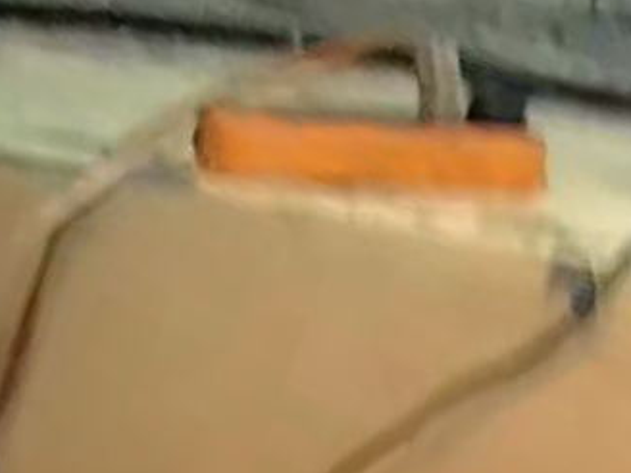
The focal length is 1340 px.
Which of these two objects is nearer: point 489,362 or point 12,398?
point 489,362

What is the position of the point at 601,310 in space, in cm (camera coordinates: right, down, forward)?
(13.5, 3.5, 64.5)

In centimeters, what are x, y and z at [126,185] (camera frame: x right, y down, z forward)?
(-9.9, -2.7, 69.6)

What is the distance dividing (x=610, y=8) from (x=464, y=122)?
1148 mm

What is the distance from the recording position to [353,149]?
2.351ft

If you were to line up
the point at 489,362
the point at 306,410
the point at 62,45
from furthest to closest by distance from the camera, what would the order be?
the point at 62,45
the point at 306,410
the point at 489,362

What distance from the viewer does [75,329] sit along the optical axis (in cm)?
72.6

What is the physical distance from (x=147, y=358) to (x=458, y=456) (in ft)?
0.58

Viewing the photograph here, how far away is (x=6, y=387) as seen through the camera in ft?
2.42

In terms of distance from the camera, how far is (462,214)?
2.253ft

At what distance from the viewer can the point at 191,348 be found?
0.72m

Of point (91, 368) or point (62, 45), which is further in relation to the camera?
point (62, 45)

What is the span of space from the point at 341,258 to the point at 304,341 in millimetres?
53

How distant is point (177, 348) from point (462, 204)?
171mm

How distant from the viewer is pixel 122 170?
700 millimetres

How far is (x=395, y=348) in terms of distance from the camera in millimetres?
698

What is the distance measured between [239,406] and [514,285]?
0.560ft

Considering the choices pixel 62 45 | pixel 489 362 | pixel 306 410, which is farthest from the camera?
pixel 62 45

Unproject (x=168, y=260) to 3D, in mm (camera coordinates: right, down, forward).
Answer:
(-78, 13, 706)

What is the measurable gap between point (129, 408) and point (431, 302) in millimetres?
181

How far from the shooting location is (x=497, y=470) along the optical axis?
2.227ft

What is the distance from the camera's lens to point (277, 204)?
69.0cm

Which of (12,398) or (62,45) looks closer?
(12,398)
